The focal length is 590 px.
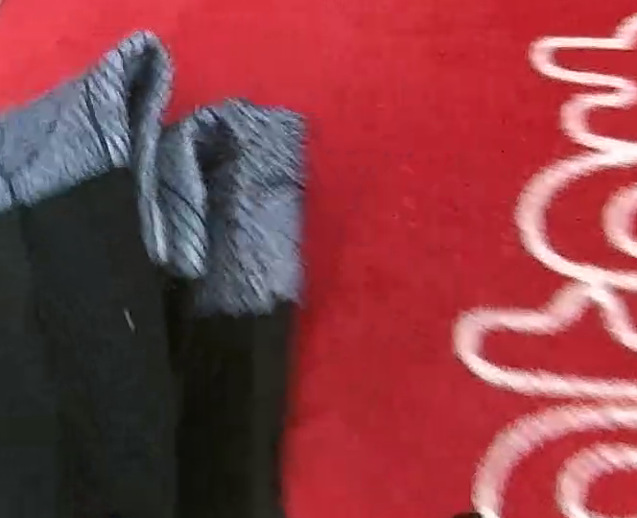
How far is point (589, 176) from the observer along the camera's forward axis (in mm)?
154

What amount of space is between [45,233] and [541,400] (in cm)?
12.9

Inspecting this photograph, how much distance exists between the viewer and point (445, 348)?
0.521 ft

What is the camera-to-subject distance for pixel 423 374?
0.523 feet

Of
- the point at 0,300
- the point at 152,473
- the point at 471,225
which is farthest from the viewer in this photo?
the point at 471,225

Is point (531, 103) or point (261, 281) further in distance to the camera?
point (531, 103)

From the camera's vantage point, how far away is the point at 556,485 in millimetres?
139

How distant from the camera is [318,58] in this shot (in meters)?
0.197

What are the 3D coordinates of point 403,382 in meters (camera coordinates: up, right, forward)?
(-0.034, 0.024, 0.161)

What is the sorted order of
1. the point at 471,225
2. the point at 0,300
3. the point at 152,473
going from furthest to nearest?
the point at 471,225
the point at 0,300
the point at 152,473

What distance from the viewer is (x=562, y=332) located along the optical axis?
0.484 feet

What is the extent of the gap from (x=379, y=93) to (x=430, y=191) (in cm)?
3.8

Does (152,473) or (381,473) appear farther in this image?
(381,473)

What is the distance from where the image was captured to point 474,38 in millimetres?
176

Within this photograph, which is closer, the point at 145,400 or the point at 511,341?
the point at 145,400

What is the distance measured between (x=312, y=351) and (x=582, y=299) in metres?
0.079

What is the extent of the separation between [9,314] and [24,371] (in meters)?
0.015

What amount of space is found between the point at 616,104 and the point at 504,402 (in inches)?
3.67

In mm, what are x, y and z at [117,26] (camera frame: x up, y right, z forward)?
(112, -90, 251)

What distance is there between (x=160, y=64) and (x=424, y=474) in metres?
0.124

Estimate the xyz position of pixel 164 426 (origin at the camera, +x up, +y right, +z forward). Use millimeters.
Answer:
(-32, -30, 109)

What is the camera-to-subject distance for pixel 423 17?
0.185 m

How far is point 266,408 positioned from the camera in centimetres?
12.1
